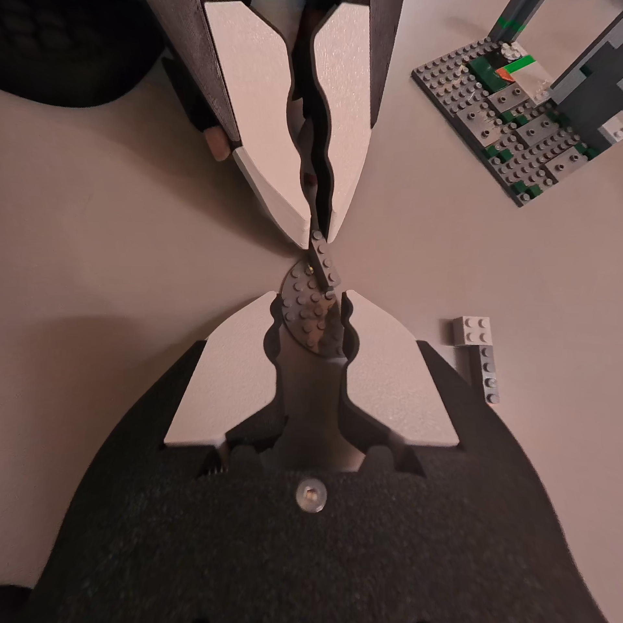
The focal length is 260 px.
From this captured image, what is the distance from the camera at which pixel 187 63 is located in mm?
89

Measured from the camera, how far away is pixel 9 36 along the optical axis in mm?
143

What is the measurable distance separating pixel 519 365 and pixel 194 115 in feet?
0.717

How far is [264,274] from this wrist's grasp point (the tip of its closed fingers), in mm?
31

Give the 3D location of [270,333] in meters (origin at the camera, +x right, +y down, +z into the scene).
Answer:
(-0.016, 0.008, 0.099)

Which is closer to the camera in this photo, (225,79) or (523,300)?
(225,79)

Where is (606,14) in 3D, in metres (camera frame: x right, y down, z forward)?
(0.269, -0.271, 0.239)

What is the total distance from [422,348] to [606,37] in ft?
0.806

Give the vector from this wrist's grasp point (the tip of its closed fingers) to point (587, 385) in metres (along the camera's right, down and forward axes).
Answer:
(0.169, 0.054, 0.016)

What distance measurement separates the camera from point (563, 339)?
0.165 metres

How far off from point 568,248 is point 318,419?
0.672ft

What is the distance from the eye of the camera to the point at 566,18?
231mm

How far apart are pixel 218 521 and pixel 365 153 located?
0.144m

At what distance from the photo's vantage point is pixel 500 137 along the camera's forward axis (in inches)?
7.43

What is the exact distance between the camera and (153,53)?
0.168m

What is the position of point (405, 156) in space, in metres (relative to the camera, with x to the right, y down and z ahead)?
(0.065, -0.107, 0.181)

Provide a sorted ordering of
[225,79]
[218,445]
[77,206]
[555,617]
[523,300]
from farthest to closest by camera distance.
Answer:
1. [523,300]
2. [77,206]
3. [225,79]
4. [218,445]
5. [555,617]

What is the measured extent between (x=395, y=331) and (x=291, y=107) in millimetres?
175

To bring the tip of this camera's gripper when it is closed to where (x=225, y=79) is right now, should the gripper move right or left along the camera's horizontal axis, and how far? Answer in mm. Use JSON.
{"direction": "left", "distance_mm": 31}

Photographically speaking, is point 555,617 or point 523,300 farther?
point 523,300

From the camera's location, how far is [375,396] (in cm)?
7.4

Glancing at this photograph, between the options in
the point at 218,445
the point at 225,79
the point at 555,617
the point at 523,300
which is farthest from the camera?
the point at 523,300

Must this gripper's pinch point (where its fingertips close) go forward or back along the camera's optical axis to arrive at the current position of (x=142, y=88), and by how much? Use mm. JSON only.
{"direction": "forward", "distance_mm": 24}

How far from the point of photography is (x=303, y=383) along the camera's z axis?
142 millimetres

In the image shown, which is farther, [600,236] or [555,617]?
[600,236]

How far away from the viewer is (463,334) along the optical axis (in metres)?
0.145

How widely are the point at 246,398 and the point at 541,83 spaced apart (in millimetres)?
305
